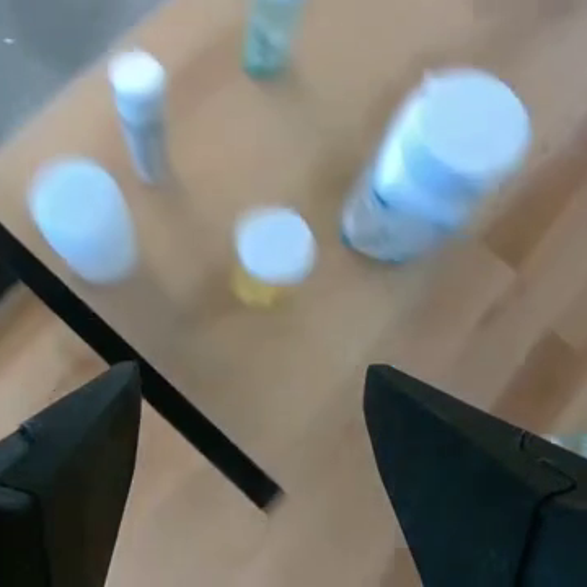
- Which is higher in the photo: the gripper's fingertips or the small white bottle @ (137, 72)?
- the small white bottle @ (137, 72)
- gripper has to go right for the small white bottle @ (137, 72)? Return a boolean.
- false
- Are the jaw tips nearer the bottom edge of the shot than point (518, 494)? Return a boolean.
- false
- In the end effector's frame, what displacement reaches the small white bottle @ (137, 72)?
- 3.8 cm to the left, 6.7 cm up, 10.3 cm forward
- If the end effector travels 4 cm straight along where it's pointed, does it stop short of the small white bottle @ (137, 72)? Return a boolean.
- true
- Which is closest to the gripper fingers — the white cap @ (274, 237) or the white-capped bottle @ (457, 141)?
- the white cap
